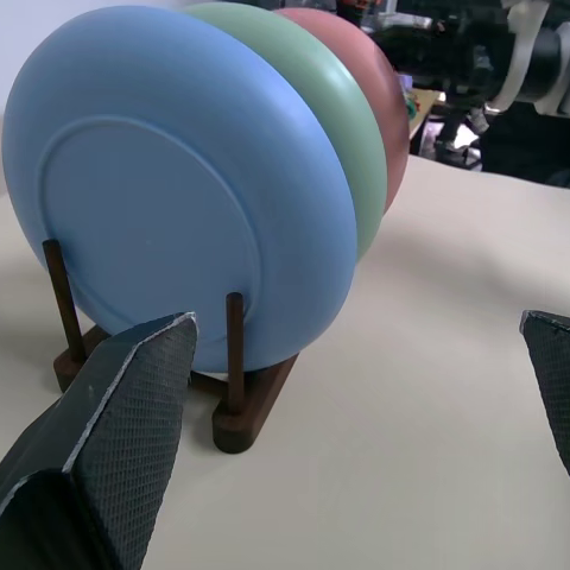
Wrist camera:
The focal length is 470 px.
[request] Can you tell whether the blue plate is broader than 7.4 cm? Return a boolean.
[reply] True
[request] How much distance separates the camera from the blue plate in centimeters?
[reply] 19.3 cm.
